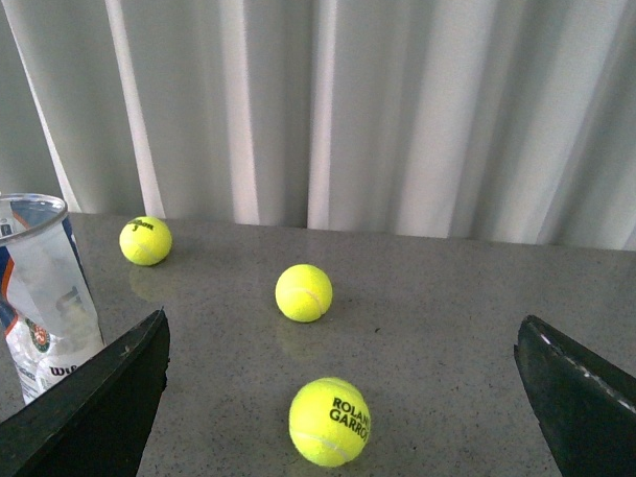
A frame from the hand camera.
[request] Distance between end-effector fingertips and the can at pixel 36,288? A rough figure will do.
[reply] approximately 0.24 m
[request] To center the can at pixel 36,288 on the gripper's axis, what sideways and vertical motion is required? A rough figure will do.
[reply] left by 0.18 m and down by 0.09 m
